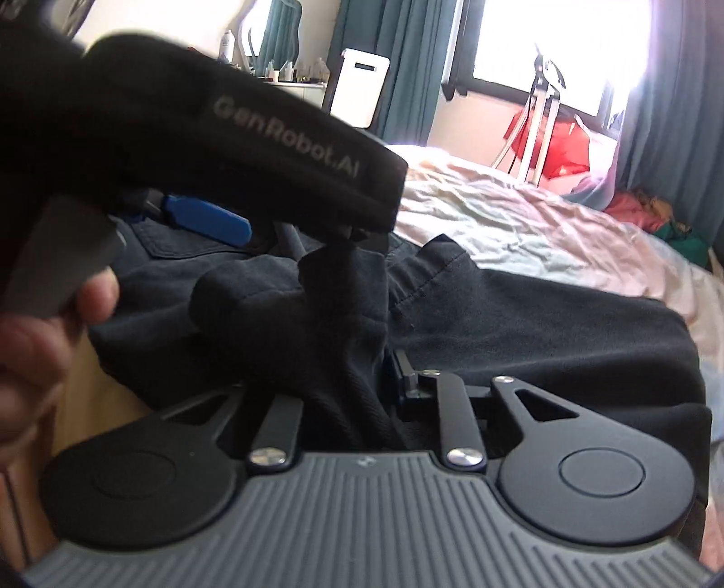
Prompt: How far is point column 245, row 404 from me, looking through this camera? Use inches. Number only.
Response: 3.1

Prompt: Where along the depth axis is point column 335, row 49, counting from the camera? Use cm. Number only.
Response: 173.7

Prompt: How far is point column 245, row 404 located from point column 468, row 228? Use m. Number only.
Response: 0.426

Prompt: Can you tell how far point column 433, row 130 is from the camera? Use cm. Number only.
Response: 170.0

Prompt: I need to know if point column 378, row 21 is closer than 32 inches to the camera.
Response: no

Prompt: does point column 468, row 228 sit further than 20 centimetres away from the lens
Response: yes

